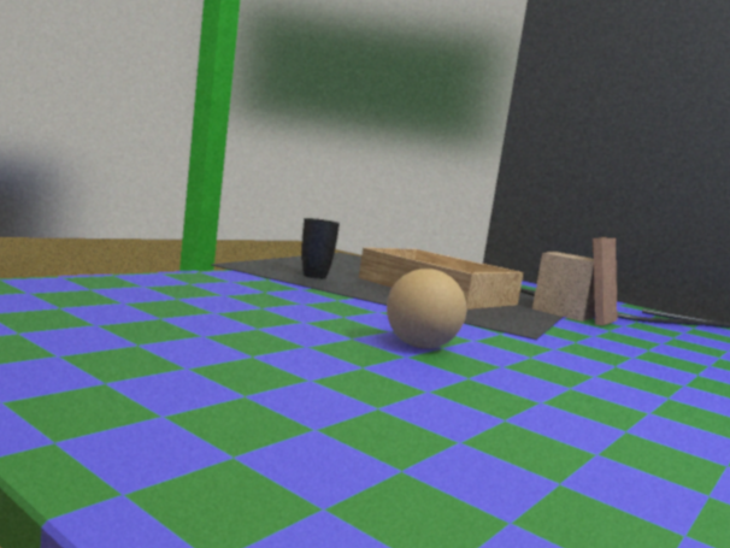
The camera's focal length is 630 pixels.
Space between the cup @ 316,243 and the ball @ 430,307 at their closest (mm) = 247
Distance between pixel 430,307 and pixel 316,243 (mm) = 312
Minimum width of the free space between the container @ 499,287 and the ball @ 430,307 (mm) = 174
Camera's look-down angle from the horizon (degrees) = 8
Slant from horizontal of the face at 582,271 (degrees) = 90
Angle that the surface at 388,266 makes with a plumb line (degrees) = 0
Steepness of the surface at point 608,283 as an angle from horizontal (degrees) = 78
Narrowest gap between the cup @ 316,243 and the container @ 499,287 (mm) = 46
